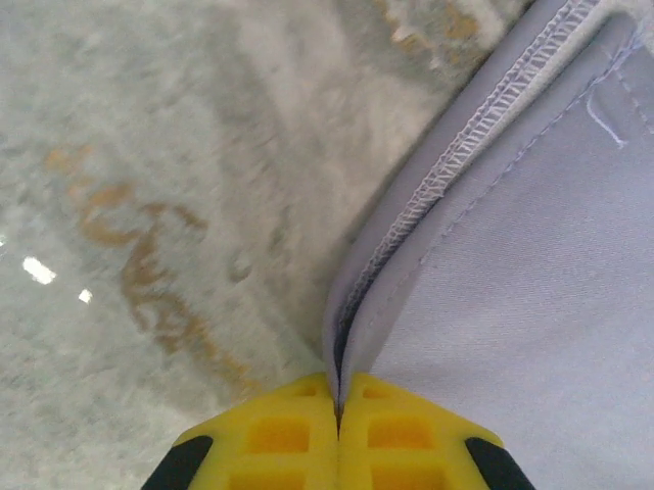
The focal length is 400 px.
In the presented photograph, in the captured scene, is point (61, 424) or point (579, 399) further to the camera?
point (579, 399)

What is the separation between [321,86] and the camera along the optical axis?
0.235 feet

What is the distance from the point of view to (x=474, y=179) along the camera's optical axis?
0.084 metres

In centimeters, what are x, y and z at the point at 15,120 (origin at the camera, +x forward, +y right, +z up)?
(6.2, -4.9, 1.9)

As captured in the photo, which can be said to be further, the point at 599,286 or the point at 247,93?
the point at 599,286

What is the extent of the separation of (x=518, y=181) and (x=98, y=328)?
9.2cm

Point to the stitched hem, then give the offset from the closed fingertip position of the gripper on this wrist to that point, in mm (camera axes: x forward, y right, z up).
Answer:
(410, 221), offset (-10, 15, 40)

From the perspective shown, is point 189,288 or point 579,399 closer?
point 189,288

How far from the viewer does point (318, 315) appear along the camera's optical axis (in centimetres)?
8.9

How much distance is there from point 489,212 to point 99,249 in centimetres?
7.9

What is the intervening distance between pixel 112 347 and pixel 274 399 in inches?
1.33

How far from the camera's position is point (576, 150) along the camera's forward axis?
89 millimetres

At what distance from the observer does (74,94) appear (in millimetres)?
62

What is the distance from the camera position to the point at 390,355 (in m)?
0.096

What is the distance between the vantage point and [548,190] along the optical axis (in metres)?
0.091

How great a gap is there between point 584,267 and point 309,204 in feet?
0.246

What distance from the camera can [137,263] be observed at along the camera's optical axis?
74 millimetres

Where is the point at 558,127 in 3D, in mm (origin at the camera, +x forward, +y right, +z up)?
(86, 49, 26)
